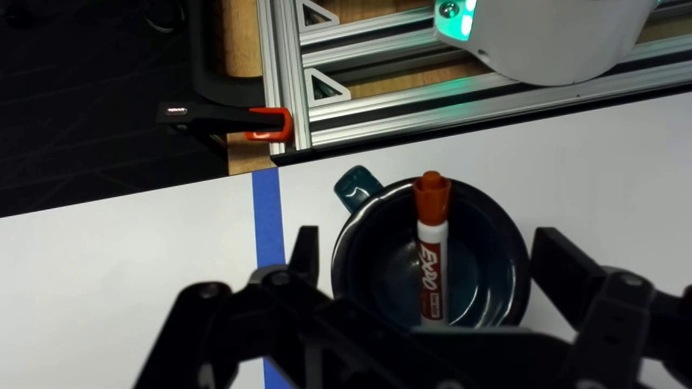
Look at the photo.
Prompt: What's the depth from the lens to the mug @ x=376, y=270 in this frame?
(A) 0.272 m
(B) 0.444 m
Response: (A) 0.272 m

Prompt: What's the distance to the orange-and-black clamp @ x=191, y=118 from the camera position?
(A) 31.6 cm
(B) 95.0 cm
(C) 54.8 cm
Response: (A) 31.6 cm

